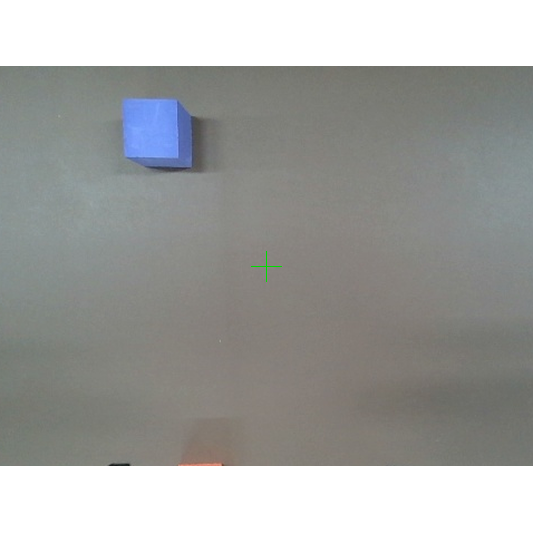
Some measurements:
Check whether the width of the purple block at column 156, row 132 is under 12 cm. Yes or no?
yes

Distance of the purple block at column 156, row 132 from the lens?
Looks like 45.7 cm.

